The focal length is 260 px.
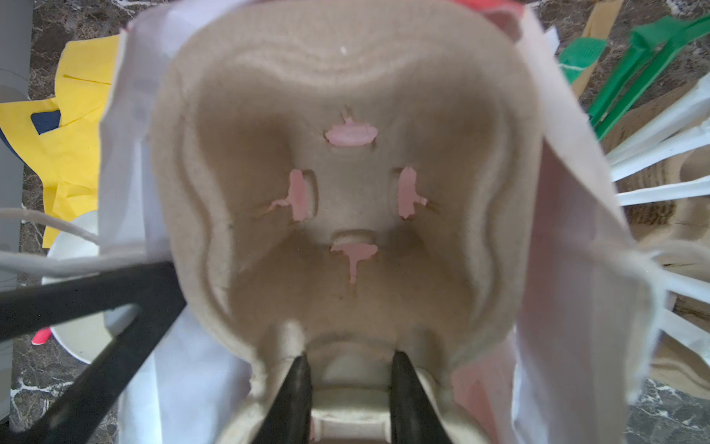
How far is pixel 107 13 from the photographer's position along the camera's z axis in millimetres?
381

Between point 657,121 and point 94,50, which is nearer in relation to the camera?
point 657,121

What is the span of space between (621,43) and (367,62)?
0.404m

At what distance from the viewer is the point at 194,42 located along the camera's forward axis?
0.200ft

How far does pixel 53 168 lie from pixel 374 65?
466 mm

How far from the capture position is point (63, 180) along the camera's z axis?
0.324 m

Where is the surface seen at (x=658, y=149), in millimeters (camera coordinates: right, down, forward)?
(175, -39, 153)

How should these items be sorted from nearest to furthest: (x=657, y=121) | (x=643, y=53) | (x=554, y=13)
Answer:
(x=643, y=53) → (x=657, y=121) → (x=554, y=13)

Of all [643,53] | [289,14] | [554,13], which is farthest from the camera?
[554,13]

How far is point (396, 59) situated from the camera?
0.063 meters

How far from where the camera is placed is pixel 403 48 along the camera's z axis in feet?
0.200

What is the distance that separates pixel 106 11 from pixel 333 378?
1.903 feet

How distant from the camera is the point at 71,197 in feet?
1.053

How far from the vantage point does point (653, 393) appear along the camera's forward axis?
0.966 feet

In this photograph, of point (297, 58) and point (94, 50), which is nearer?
point (297, 58)

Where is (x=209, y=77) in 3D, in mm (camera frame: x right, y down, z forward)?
(-37, -34, 65)

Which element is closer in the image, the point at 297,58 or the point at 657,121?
the point at 297,58

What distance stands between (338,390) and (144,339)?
0.215ft

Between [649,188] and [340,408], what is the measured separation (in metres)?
0.216

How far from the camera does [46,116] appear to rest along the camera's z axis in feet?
1.047

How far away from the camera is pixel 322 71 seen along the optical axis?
6.6cm

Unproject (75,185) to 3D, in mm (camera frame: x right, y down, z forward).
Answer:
(-353, -43, 323)
